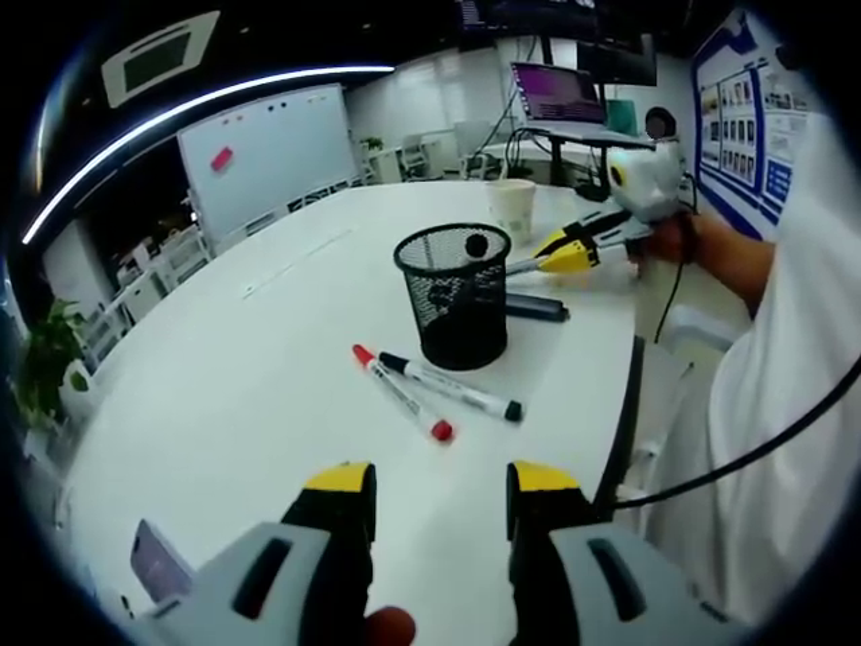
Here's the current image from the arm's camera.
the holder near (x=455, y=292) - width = 2.9 inches
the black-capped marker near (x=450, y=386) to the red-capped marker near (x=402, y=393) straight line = 1.5 inches
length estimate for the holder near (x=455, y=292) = 5.0 inches
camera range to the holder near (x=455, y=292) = 7.5 inches
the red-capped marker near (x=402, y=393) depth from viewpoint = 8.4 inches
